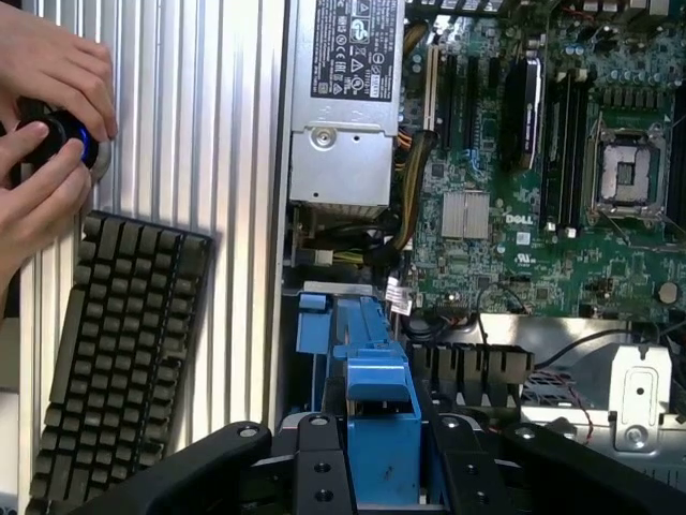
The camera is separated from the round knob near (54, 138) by 15.0 inches.
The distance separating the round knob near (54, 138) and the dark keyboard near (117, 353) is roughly 8.2 inches.
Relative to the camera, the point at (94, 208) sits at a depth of 17.1 inches.
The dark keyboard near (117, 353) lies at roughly 16.1 inches from the camera.
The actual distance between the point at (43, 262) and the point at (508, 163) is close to 18.6 inches.
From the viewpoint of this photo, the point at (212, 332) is 17.5 inches away.
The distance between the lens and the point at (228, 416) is 17.6 inches.
